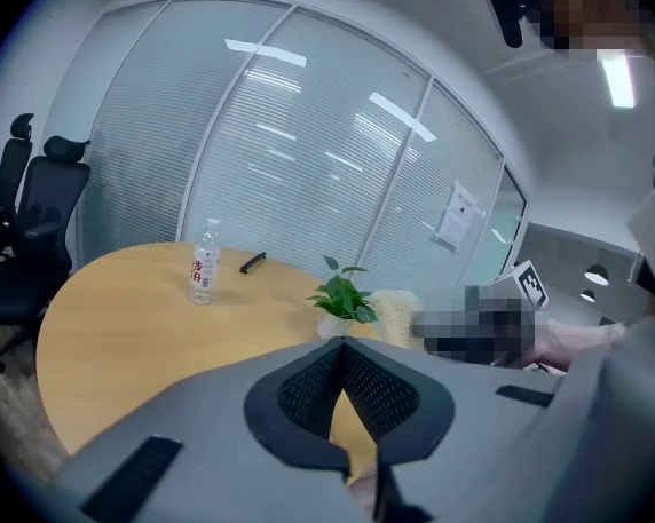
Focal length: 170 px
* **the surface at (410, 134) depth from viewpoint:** 89.5 cm.
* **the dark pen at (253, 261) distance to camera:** 76.2 cm.
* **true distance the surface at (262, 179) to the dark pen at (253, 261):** 46.5 cm.
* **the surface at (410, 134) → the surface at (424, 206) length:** 50.2 cm.
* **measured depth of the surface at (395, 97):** 80.9 cm.
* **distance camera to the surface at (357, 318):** 44.9 cm.
